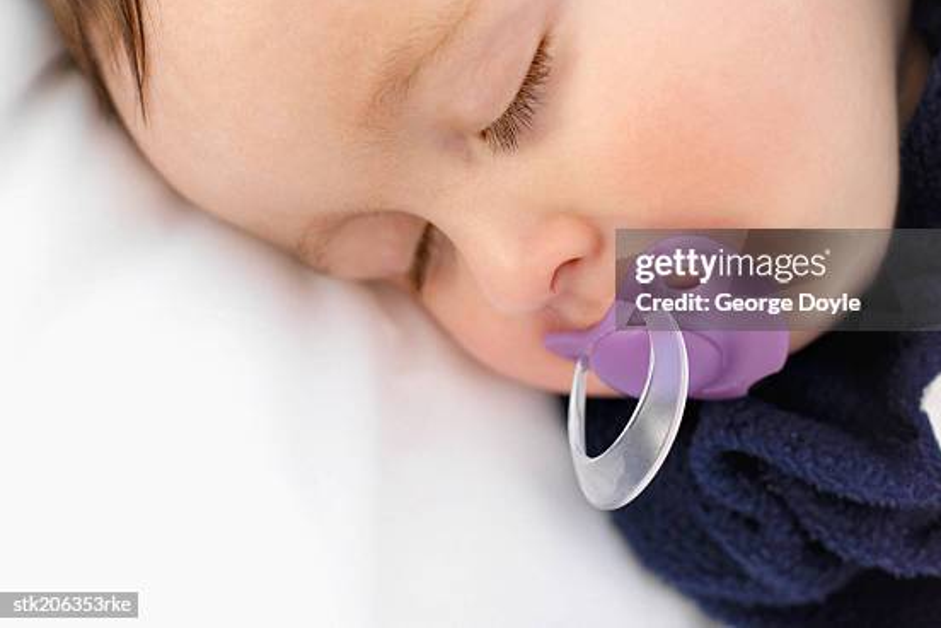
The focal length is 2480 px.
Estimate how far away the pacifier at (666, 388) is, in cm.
42.3
